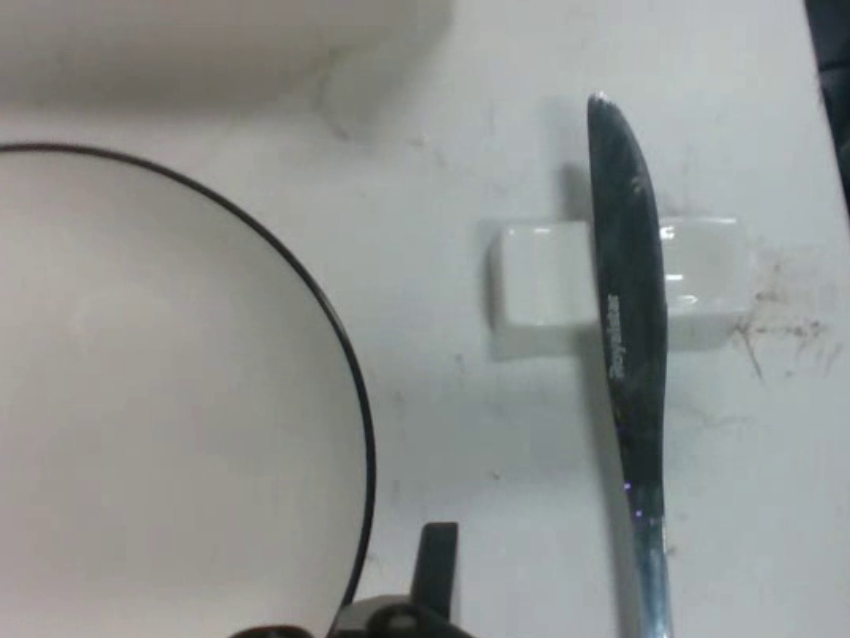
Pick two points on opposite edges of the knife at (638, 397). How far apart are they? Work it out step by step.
Actual span ≈ 1.5 cm
Endpoints: (610, 400), (663, 395)
Span in pixels = sqrt((663 - 610)^2 + (400 - 395)^2) = 53 px
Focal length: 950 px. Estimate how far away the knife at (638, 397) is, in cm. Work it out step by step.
Distance from the camera = focal length * actual span / span in pixels = 950 * 1.5 / 53 = 26.9 cm
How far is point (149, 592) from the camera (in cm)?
26.5
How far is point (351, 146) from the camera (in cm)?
29.2
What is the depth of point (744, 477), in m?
0.28
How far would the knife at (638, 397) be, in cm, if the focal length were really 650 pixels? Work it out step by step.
Distance from the camera = focal length * actual span / span in pixels = 650 * 1.5 / 53 = 18.4 cm
